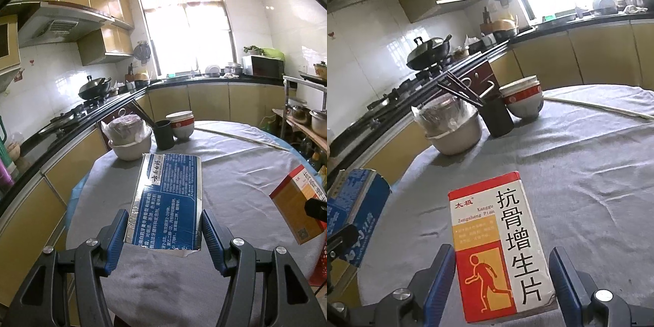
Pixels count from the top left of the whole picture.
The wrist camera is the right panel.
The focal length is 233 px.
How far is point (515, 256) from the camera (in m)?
0.110
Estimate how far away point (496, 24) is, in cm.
162.2
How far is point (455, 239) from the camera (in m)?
0.124
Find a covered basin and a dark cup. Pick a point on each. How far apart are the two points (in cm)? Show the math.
Covered basin: pixel (454, 130), depth ≈ 59.5 cm
Dark cup: pixel (498, 119), depth ≈ 61.6 cm
Difference across the image ≈ 12.0 cm
Depth difference = 61.6 - 59.5 = 2.1 cm
Distance = sqrt(difference across the image^2 + depth difference^2) = sqrt(12.0^2 + 2.1^2) = 12.2 cm
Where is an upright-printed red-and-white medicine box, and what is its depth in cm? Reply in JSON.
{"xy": [500, 247], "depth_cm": 11.5}
